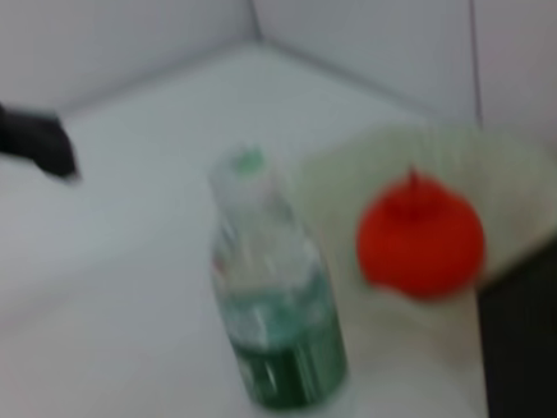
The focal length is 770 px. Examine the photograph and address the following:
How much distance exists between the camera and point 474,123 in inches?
26.74

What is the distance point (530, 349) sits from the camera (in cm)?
33.9

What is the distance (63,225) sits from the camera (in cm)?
69.0

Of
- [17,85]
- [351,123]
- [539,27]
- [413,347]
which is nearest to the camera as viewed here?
[413,347]

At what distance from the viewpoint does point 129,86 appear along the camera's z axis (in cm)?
92.3

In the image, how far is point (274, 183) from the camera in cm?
36.5

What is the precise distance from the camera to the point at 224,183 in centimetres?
35.7

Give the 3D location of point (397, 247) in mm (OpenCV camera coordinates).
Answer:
(77, 25, 495)

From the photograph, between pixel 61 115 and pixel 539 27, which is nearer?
pixel 539 27

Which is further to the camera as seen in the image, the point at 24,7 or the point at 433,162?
the point at 24,7

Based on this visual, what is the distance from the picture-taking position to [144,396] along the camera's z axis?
19.36 inches

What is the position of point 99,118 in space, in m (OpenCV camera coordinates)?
(-0.198, -0.101, 0.869)

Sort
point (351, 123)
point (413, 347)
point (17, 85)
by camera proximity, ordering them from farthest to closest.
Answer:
point (17, 85) → point (351, 123) → point (413, 347)

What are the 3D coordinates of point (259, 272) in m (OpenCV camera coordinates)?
(-0.009, 0.031, 0.374)

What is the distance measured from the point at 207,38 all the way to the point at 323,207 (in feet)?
1.437

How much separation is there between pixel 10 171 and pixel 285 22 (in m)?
0.344

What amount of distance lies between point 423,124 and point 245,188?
0.397 m

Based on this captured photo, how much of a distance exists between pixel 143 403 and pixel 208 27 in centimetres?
56.8

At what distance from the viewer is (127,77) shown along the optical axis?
3.005 feet

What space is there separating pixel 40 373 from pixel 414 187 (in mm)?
276

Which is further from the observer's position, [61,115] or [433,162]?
[61,115]

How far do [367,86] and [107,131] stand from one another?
0.279m

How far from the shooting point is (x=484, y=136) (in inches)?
22.88
